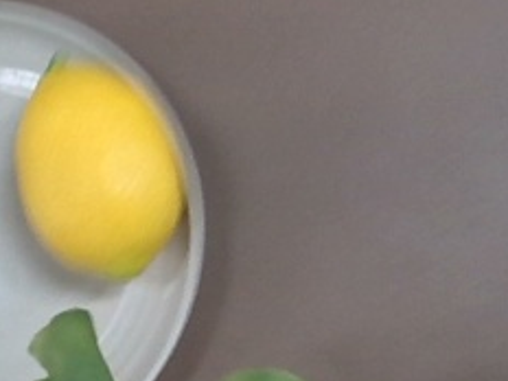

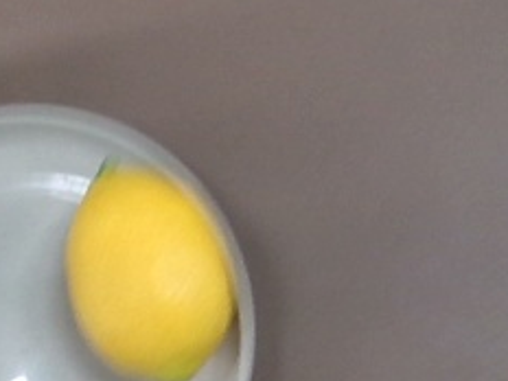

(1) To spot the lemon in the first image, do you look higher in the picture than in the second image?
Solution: yes
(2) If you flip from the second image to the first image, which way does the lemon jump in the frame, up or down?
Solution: up
